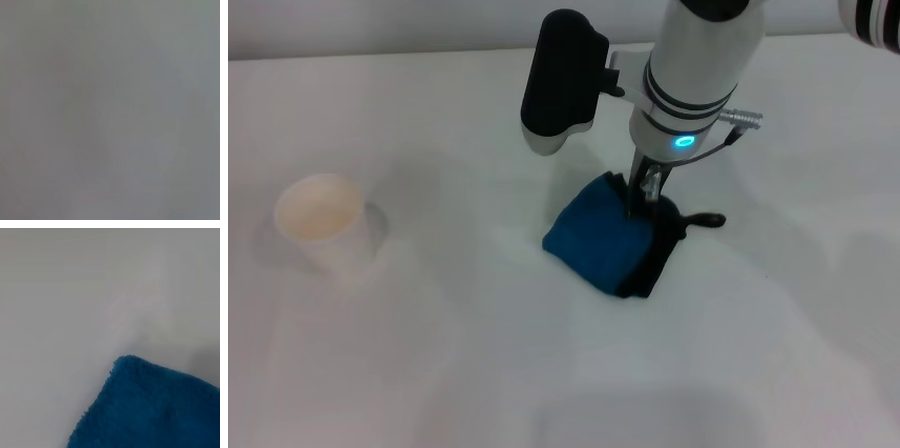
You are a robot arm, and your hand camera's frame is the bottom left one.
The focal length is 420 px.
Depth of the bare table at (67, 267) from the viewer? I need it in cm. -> 20.4 centimetres.
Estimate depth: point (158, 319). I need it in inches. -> 8.0 inches.
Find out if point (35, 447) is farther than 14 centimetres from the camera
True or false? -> True.
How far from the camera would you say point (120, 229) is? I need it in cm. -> 20.6 centimetres.
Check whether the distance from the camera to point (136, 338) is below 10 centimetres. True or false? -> False.
